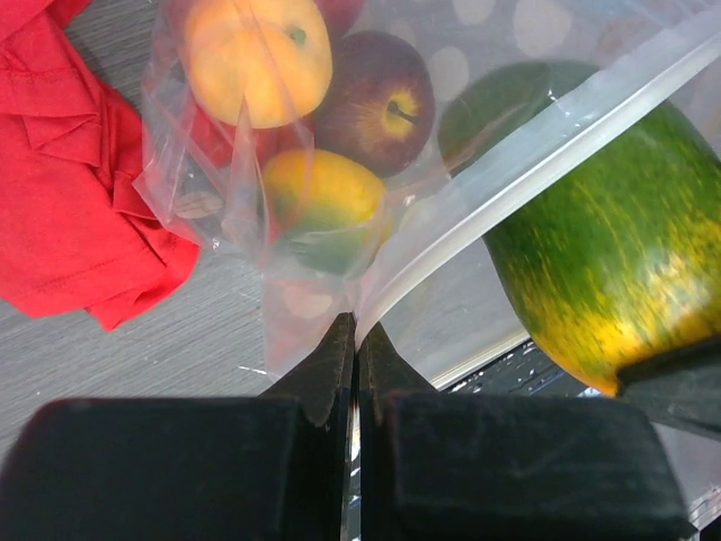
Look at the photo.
The camera's distance to the spot at pixel (605, 303) comes out to 11.9 centimetres.
Seen from the camera, the spot at pixel (697, 176) lies at a depth of 11.7 centimetres.
From the camera, the spot at pixel (47, 240) is more distant than the spot at pixel (247, 95) by 4.5 centimetres.
The spot at pixel (12, 340) lies at roughly 27.3 centimetres from the camera.
Of the spot at pixel (697, 175) and the spot at pixel (114, 373), the camera is farther from the spot at pixel (114, 373).
